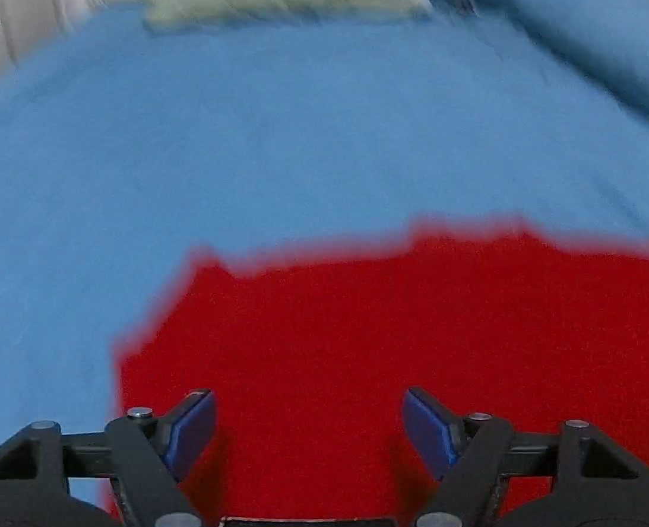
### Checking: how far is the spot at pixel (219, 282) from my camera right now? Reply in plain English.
246 millimetres, roughly.

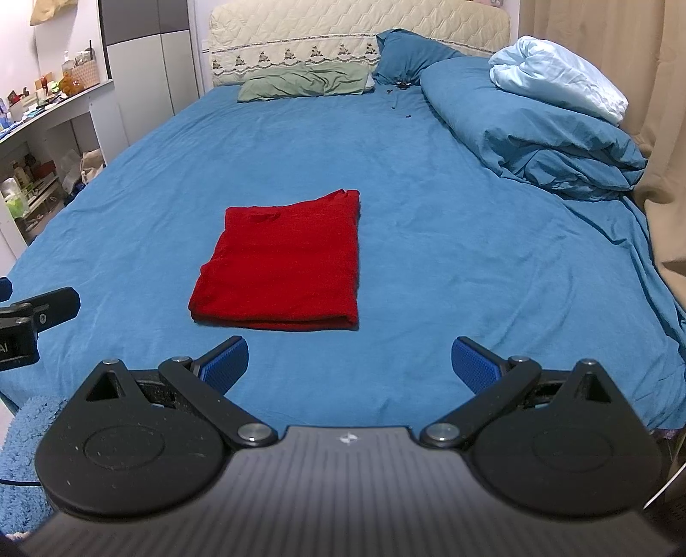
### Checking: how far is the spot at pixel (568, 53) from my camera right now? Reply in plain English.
530 millimetres, roughly.

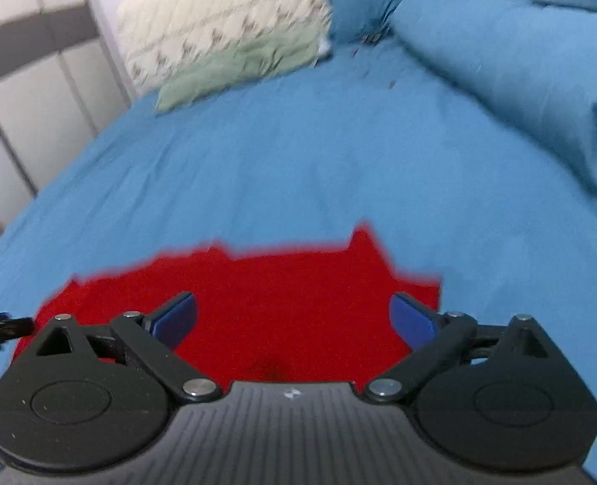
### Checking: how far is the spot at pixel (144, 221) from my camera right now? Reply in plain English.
435 millimetres, roughly.

